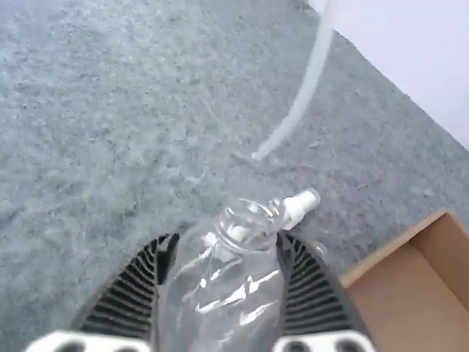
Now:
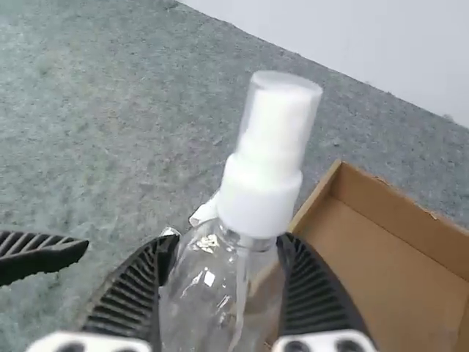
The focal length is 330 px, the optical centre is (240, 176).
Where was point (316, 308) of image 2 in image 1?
on the gripper
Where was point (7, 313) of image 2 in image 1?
[79, 220]
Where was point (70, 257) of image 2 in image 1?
moved
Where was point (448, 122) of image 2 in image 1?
out of view
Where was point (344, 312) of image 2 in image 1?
on the gripper
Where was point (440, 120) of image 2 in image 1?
out of view
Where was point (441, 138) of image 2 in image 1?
out of view
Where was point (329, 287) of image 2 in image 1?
on the gripper
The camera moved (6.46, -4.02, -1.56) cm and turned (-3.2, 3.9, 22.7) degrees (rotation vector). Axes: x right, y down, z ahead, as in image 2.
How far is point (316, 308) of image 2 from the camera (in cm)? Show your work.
In image 1: it moves with the camera, so can't triangulate
Depth ≈ 9.0 cm
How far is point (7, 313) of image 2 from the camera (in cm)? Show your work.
In image 1: (79, 220)
Lens distortion: small
With the camera's turn undone = (79, 220) rotated by (3.2, -3.9, -22.7) degrees = (80, 267)
Disparity in x = 80 - 7 = 73 px
Pixels from centre = 80 - 240 = -160 px
Depth = (focal length · move right - pixels from centre · move ahead) / disparity = (330 · 6.46 - (-160) · (-1.56)) / 73 = (2131.8 - 249.6) / 73 = 1882.2 / 73 = 25.8 cm
